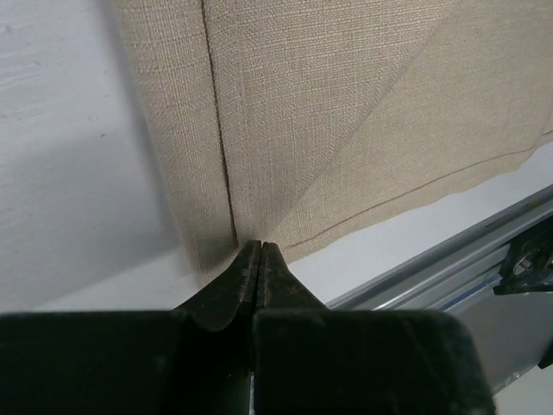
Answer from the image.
The range from the camera to the spot at pixel (217, 267) is 164mm.
Between the spot at pixel (373, 133) and the spot at pixel (270, 65), the object deeper in the scene is the spot at pixel (373, 133).
The spot at pixel (493, 101) has a depth from the camera of 192mm.
